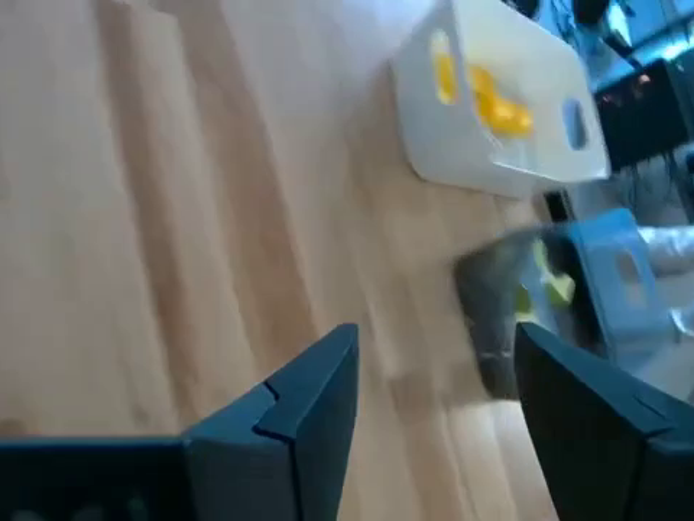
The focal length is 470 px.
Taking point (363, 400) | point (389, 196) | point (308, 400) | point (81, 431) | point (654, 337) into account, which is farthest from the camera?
point (654, 337)

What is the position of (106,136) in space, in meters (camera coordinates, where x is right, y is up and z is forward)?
(-0.119, 0.062, 0.248)

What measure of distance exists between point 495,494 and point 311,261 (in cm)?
22.2

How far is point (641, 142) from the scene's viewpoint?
7.690 feet

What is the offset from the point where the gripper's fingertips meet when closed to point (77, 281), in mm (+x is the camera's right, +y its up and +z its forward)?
(-142, 10, 115)

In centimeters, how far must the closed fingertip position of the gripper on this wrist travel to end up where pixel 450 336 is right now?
25.4

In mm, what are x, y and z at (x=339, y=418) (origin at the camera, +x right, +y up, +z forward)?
(-1, -28, 84)

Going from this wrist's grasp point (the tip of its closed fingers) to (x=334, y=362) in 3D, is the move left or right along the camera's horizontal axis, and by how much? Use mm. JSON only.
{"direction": "left", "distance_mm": 25}

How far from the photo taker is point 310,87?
1.104 feet

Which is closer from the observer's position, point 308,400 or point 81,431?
point 308,400

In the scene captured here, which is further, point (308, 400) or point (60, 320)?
point (60, 320)

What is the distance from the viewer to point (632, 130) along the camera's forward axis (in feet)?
7.753

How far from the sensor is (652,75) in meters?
2.220

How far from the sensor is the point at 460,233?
389 millimetres

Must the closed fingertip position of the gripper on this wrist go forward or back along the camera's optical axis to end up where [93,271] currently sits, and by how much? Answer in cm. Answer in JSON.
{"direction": "forward", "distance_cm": 12.0}

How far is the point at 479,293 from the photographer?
1.165 ft

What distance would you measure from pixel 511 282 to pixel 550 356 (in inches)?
10.11

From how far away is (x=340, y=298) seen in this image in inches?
11.88

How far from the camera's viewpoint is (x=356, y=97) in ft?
1.181

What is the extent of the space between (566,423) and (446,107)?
0.296m

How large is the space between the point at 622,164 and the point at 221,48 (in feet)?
9.007

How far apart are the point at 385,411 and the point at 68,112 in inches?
9.40

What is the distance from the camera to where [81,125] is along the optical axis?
24.3 cm

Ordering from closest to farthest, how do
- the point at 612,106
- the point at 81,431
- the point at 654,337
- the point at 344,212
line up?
the point at 81,431 < the point at 344,212 < the point at 654,337 < the point at 612,106

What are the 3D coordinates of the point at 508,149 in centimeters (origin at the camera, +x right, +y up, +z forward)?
(16.4, 11.2, 46.1)

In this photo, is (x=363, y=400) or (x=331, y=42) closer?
(x=363, y=400)

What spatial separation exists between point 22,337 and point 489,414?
298 mm
